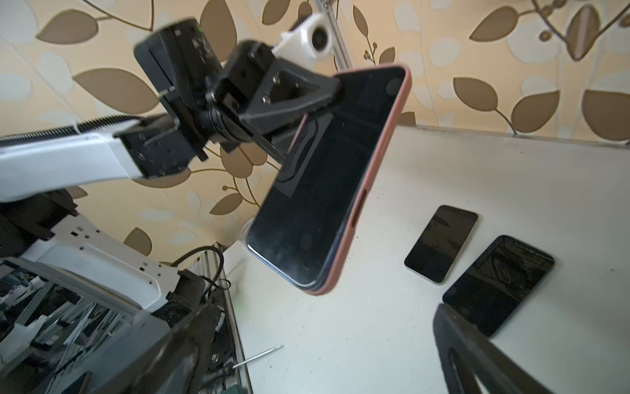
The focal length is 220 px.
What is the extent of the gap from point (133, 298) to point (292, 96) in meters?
0.425

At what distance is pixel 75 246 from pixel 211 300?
0.303 meters

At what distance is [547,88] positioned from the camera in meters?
0.425

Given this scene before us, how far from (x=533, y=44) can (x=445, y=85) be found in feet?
0.618

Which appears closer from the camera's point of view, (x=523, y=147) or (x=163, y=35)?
(x=163, y=35)

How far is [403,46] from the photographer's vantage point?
0.607 metres

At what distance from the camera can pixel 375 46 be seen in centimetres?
68.1

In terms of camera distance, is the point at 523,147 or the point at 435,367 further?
the point at 523,147

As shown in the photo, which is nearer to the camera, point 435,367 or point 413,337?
point 435,367

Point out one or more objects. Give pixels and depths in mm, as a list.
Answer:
- pink phone case (377, 159): 128 mm

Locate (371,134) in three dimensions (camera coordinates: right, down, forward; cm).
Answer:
(2.9, -3.3, 13.4)

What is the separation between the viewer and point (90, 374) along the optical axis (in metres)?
0.602

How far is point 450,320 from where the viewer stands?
0.271ft

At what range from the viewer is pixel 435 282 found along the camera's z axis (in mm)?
356

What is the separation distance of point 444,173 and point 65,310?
1471 millimetres

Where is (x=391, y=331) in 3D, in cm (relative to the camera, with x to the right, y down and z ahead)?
(10.6, 20.3, 34.3)

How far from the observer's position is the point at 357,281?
427 millimetres

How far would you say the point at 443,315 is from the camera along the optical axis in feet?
0.287
